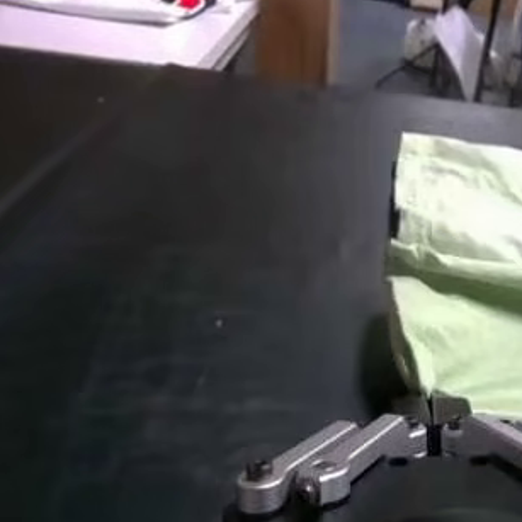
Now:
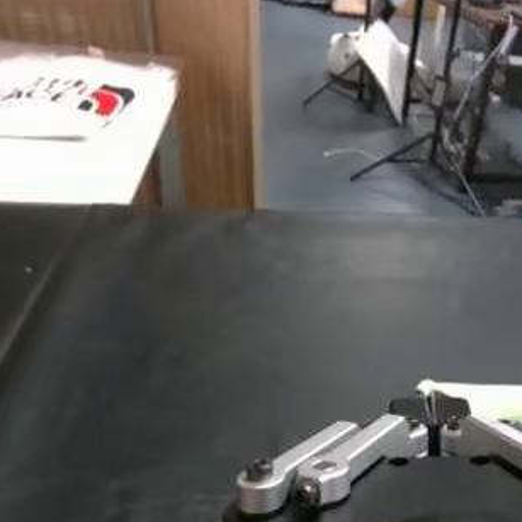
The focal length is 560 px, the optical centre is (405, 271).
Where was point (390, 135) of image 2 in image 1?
hidden
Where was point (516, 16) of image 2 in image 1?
out of view
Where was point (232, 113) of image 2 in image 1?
[309, 39]
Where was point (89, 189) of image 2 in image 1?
[165, 60]
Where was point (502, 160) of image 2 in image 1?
out of view
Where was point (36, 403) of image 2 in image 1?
[92, 191]
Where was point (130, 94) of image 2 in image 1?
out of view
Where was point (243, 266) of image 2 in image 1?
[313, 121]
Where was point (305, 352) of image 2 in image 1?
[372, 188]
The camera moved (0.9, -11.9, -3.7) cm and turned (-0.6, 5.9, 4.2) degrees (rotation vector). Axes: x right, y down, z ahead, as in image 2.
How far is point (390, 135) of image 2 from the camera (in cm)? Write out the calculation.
Match in image 1: hidden, so can't triangulate
Depth ≈ 301.8 cm
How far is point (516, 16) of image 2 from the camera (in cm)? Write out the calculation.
Match in image 1: out of view, so can't triangulate
Depth ≈ 212.3 cm
